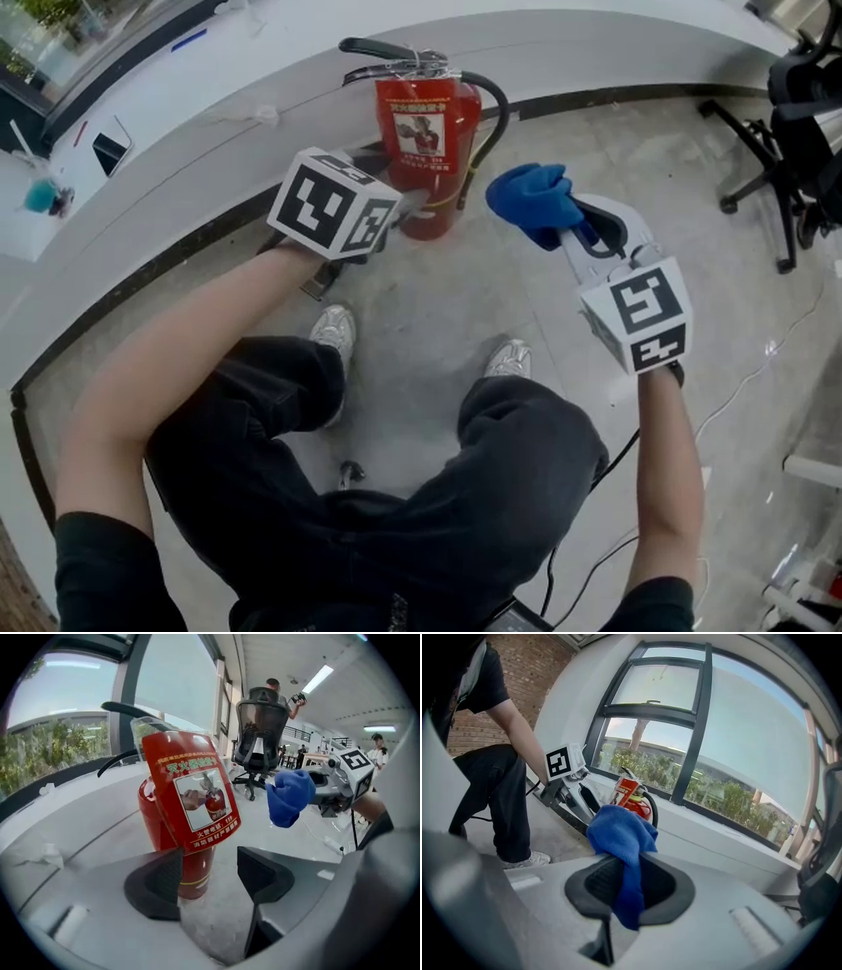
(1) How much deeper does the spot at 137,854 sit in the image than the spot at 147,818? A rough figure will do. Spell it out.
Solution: sixteen centimetres
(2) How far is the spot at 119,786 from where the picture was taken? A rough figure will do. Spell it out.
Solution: eighteen centimetres
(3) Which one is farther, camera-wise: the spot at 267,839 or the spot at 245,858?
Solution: the spot at 267,839
